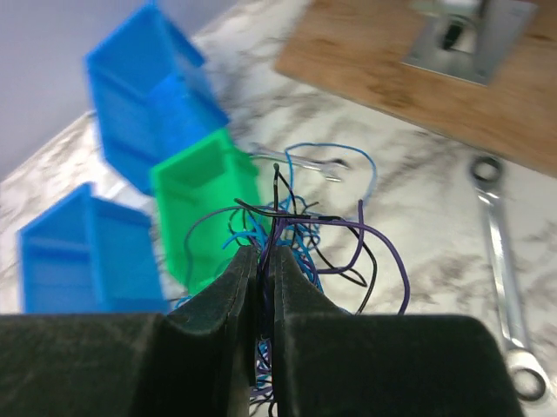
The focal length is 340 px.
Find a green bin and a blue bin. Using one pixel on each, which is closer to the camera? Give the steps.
Green bin: pixel (200, 182), depth: about 49.2 cm
Blue bin: pixel (110, 280), depth: about 41.1 cm
Depths: 41.1 < 49.2
Closer to the camera: blue bin
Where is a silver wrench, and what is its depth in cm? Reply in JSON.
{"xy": [486, 168], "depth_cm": 34.9}
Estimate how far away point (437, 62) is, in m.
0.383
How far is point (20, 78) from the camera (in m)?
0.581
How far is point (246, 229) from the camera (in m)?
0.448
